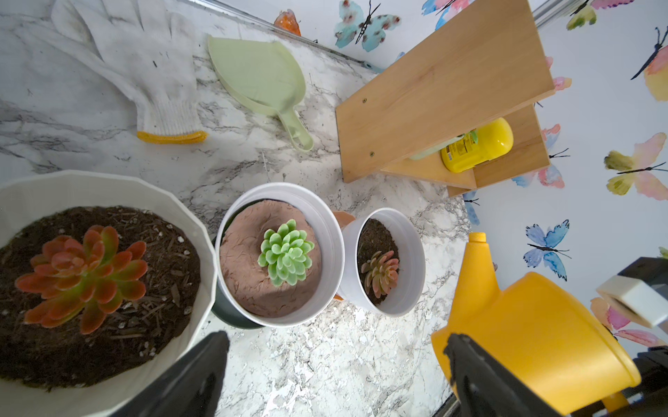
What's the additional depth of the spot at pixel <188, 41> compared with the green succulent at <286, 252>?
My estimate is 9.6 cm.

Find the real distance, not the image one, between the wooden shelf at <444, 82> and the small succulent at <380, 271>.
About 25.8 cm, straight-line.

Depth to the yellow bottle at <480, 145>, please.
46.1 cm or so.

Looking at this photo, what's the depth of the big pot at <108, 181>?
The depth is 15.7 cm.

